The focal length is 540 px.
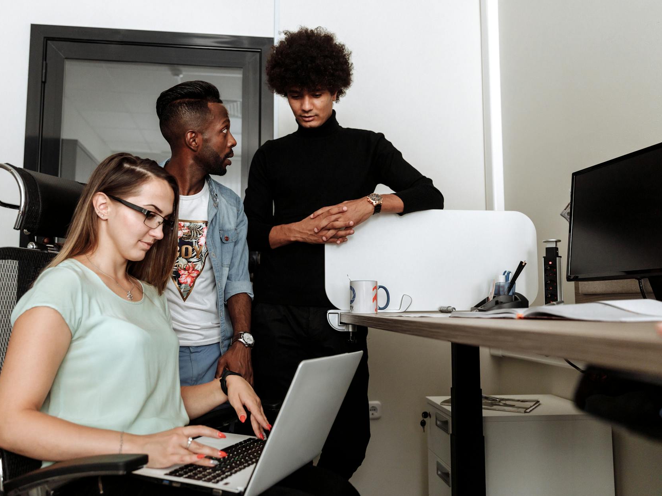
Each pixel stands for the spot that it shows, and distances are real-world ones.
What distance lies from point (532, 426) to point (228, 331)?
104 cm

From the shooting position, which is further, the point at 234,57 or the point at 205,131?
the point at 234,57

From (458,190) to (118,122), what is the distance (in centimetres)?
167

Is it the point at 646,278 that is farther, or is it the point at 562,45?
the point at 562,45

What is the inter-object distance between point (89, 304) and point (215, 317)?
86 cm

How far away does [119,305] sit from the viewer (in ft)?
3.72

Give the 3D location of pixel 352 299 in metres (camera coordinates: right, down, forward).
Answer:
(0.07, 0.16, 1.67)

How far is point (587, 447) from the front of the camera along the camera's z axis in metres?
1.70

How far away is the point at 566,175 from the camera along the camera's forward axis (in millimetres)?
2108

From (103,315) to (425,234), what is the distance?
3.48 feet

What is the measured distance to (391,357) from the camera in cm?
258

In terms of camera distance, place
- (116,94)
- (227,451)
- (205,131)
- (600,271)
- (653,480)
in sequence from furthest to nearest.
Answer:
1. (116,94)
2. (205,131)
3. (653,480)
4. (600,271)
5. (227,451)

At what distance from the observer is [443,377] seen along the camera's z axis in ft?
8.52

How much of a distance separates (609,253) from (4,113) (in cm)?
252

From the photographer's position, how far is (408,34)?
275 centimetres

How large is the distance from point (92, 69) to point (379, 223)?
1.69 meters

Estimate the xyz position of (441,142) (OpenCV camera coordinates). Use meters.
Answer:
(0.56, -0.53, 2.73)

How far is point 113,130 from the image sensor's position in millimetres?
2496

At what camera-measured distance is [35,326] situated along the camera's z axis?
3.01ft

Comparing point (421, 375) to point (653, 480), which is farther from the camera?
point (421, 375)

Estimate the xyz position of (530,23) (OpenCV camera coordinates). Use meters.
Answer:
(0.90, -1.01, 2.42)

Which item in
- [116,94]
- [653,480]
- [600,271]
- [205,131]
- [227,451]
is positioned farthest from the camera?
[116,94]

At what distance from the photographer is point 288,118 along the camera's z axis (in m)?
2.61
